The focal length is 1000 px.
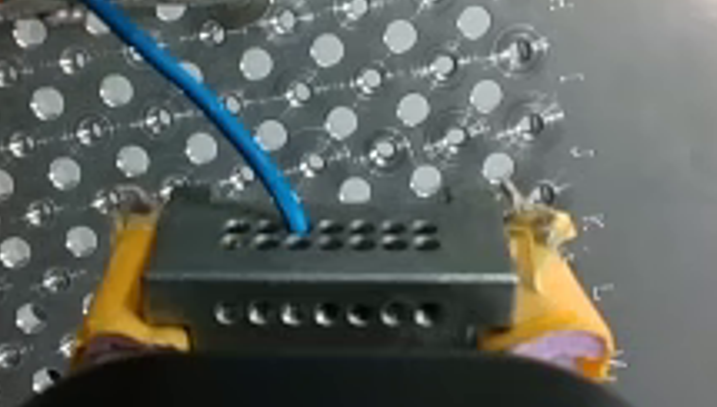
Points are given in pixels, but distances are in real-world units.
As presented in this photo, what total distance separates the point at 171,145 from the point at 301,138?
0.040m

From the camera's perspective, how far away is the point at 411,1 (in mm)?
295

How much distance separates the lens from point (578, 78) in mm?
297

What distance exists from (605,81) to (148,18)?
137mm

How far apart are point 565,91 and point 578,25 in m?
0.020

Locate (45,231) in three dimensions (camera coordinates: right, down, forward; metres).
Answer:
(-0.094, 0.008, 0.297)

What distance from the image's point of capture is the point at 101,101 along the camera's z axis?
290 millimetres

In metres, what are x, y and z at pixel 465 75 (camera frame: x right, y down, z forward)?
(0.032, -0.038, 0.298)

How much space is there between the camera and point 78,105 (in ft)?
0.953

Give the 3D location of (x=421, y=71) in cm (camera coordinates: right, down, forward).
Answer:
(1.9, -3.9, 29.9)

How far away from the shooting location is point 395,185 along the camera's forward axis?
0.307 meters

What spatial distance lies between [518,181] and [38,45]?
147 millimetres

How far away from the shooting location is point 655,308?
31.2 cm

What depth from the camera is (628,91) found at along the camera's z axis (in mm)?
298

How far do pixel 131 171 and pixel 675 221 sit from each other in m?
0.164

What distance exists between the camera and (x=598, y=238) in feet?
1.009

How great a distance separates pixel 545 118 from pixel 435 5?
4.7 cm

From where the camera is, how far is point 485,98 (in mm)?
299
